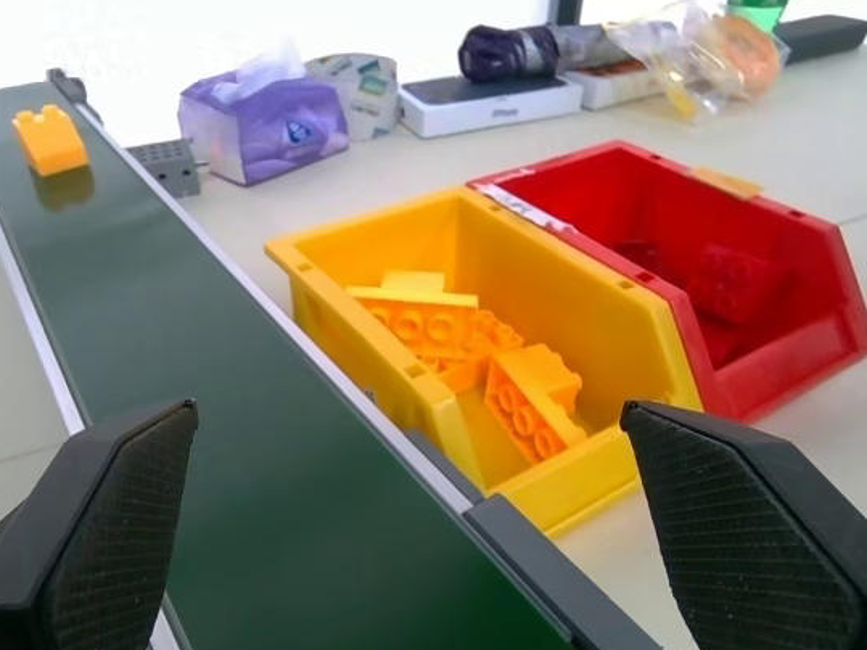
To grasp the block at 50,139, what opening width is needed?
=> 3.5cm.
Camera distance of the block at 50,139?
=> 40.1cm.
